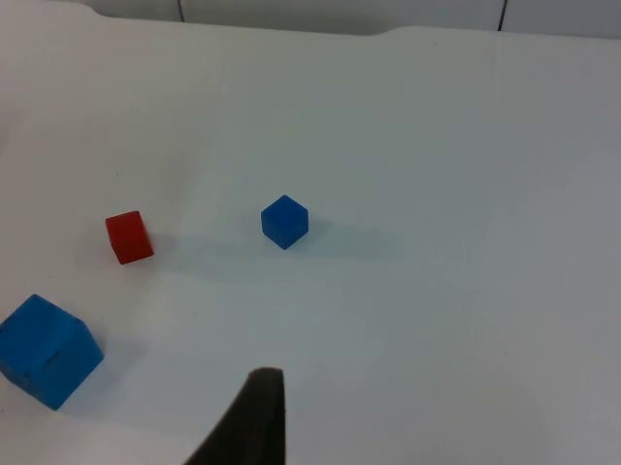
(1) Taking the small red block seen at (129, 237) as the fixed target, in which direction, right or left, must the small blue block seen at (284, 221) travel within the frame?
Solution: left
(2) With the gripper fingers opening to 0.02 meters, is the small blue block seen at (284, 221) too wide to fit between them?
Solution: Yes
